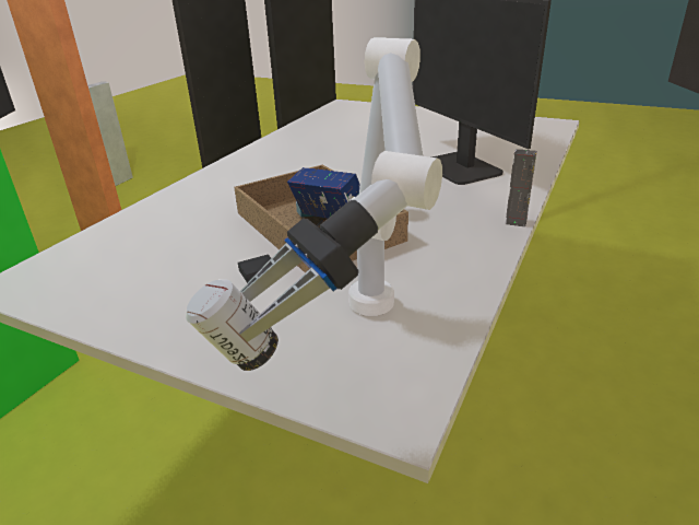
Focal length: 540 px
how far behind the box at x=323, y=190, depth-wise, is the monitor at x=481, y=73?
(A) 24 cm
(B) 38 cm

A

How far does point x=382, y=247 lie from the point of view of this shot?
(A) 199 cm
(B) 95 cm

B

Estimate the real-world distance between the monitor at x=481, y=73 and the box at x=323, y=190.
(A) 58 cm
(B) 30 cm

A

Less than 110 cm between the lens and point x=508, y=120?
(A) No
(B) Yes

A

Point x=673, y=506 closer than 300 cm to the lens?
(A) Yes
(B) No

A

